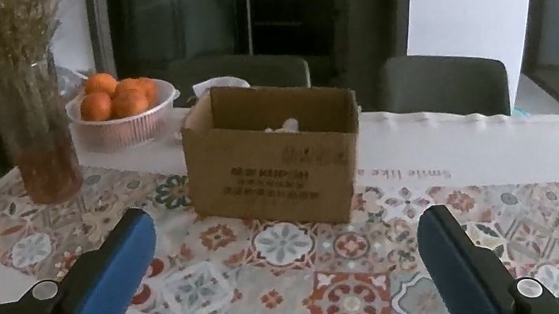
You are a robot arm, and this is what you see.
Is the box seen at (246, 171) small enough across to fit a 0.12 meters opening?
No
